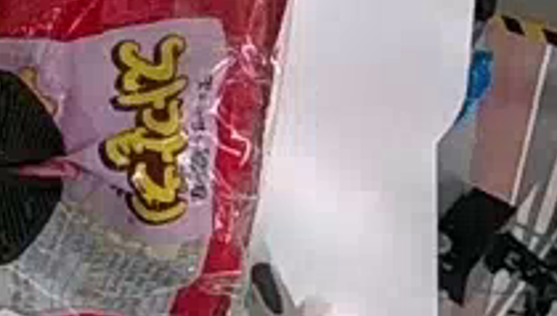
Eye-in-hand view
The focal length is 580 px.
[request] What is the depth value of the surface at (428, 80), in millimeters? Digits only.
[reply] 578
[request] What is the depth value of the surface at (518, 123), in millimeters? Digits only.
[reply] 4024
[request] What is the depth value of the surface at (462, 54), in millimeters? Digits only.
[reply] 610
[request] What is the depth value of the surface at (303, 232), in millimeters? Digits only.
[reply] 528
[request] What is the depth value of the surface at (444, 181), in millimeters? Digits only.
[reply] 3313
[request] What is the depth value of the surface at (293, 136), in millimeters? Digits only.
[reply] 434
